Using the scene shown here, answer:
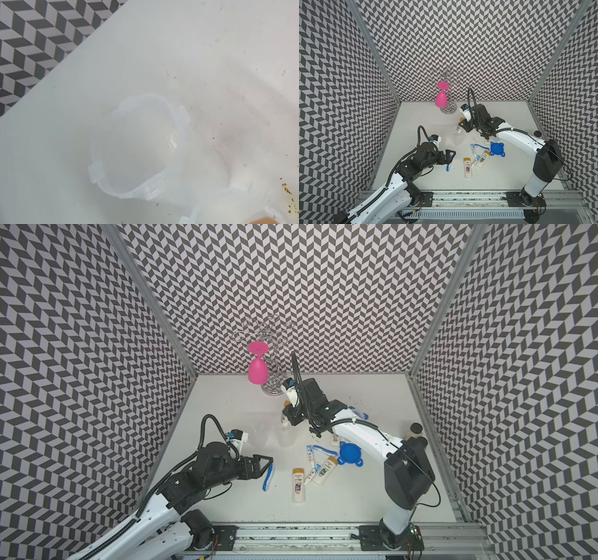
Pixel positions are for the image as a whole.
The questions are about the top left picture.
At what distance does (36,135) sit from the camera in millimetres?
511

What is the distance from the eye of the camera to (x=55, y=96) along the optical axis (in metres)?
0.532

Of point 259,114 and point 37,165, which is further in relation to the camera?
point 37,165

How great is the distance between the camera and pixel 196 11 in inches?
17.75

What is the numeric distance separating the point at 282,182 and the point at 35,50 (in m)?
0.523

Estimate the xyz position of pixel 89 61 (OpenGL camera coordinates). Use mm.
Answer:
(-99, 86, -529)

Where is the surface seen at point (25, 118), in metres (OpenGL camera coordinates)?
(-0.202, -0.012, -0.545)

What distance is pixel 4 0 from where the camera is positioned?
20.88 inches

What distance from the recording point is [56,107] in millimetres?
517

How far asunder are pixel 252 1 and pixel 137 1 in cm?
24.3

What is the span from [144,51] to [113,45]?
0.072 m

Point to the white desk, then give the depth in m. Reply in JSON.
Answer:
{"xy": [218, 43], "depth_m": 0.393}

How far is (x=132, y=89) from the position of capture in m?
0.446

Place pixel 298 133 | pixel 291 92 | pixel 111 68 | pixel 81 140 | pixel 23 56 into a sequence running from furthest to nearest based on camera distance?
pixel 23 56, pixel 111 68, pixel 81 140, pixel 291 92, pixel 298 133

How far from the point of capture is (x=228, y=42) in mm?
384

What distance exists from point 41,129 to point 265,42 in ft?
1.315

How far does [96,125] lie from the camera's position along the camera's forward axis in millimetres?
450

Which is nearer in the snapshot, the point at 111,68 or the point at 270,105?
the point at 270,105
